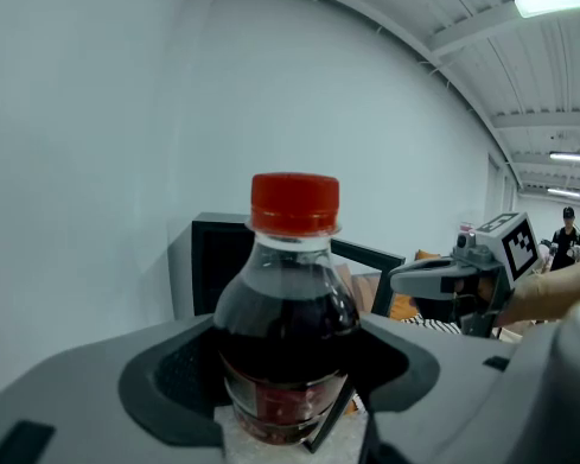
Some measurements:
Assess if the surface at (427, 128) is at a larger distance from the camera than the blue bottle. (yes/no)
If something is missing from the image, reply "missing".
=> missing
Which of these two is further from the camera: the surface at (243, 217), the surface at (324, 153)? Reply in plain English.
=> The surface at (324, 153) is deeper.
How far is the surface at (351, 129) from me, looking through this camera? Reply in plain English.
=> 107.2 cm, roughly.
